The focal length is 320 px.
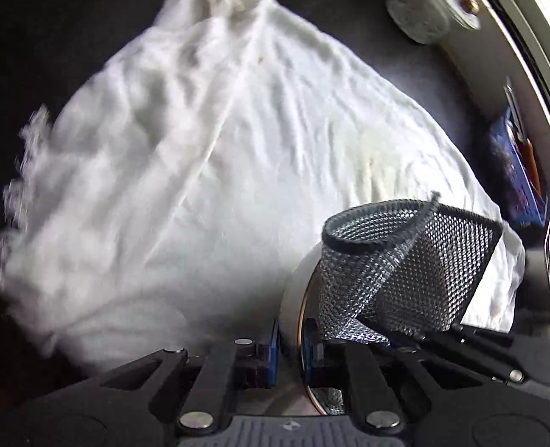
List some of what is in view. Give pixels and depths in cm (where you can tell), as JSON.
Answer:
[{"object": "rumpled white towel", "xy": [206, 158], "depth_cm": 17.4}, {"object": "blue basket", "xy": [517, 171], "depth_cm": 31.6}, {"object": "white bowl", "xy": [294, 289]}, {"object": "mesh cloth", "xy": [398, 273]}]

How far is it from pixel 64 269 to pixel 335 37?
0.28 m

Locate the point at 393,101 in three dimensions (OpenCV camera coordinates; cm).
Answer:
(11.0, -11.7, 27.0)

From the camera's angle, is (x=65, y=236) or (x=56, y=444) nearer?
(x=56, y=444)

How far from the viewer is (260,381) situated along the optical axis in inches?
3.81

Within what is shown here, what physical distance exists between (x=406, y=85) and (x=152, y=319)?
31.6 cm

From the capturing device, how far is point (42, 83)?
13.7 centimetres

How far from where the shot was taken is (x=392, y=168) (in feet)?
0.84

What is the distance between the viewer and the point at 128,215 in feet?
0.50

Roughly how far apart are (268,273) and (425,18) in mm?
340

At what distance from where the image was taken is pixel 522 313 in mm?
375

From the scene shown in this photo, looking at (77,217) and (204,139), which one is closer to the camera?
(77,217)

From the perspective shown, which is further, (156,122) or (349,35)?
(349,35)

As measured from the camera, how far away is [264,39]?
21.4 centimetres

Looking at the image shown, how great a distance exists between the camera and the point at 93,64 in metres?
0.15

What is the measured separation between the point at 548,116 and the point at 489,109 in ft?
0.32

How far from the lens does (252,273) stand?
183 mm

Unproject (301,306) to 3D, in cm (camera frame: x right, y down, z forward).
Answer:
(1.1, 3.6, 13.5)
